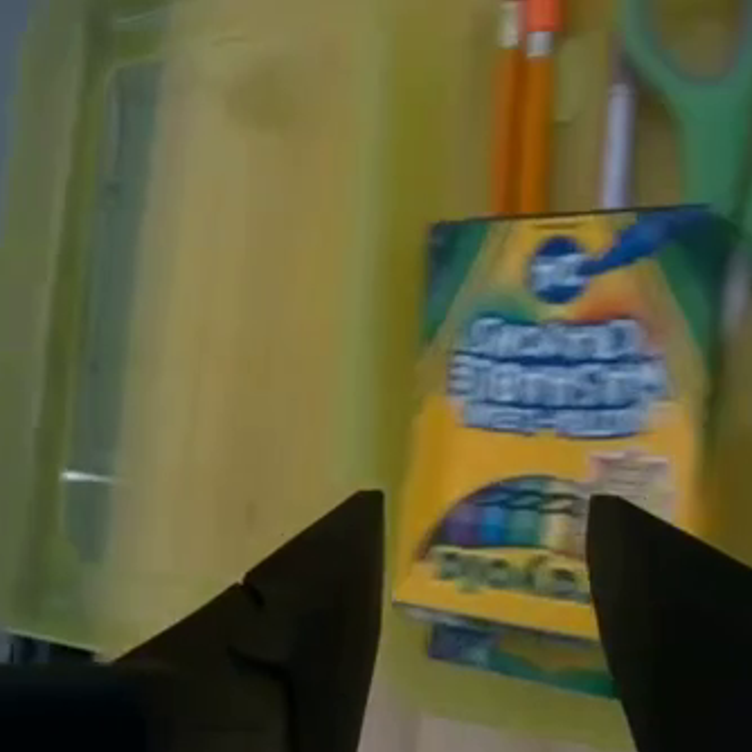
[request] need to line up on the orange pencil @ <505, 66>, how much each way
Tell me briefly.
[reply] Shift 1.0 cm to the right and 7.6 cm up.
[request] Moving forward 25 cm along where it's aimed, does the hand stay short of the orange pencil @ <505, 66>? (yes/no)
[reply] No
